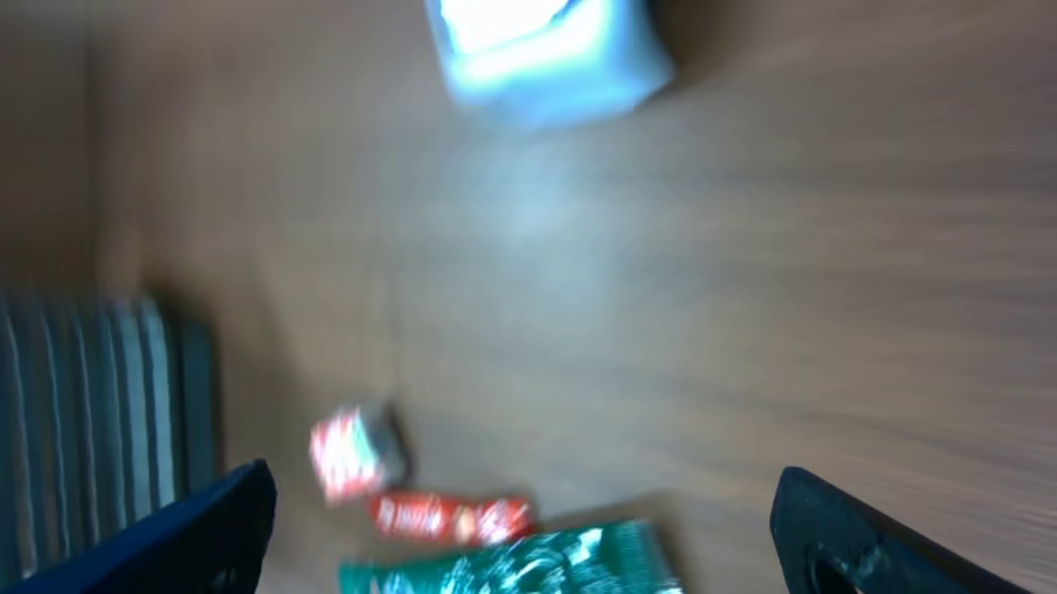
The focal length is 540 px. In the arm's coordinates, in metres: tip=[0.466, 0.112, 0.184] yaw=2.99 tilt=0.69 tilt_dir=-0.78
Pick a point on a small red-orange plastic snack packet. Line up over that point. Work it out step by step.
Small red-orange plastic snack packet: at (423, 517)
Where the gripper would land: (755, 352)
Gap right in the image ≈ -0.229 m
Gap up in the image ≈ -0.144 m
Image right, in the arm's axes = (cos(yaw), sin(yaw)) = (cos(2.99), sin(2.99)) = (-0.989, 0.151)
Image up, in the arm's axes = (-sin(yaw), cos(yaw)) = (-0.151, -0.989)
Move = gap right × image right + gap up × image up = -0.229 × (-0.989, 0.151) + (-0.144) × (-0.151, -0.989) = (0.248, 0.108) m
Goal = tip + move = (0.466, 0.112) + (0.248, 0.108) = (0.714, 0.220) m
Length of the move = √(0.248² + 0.108²) = 0.270 m
Lined up before the move (within 0.02 m)? 0.270 ≥ 0.02, so no
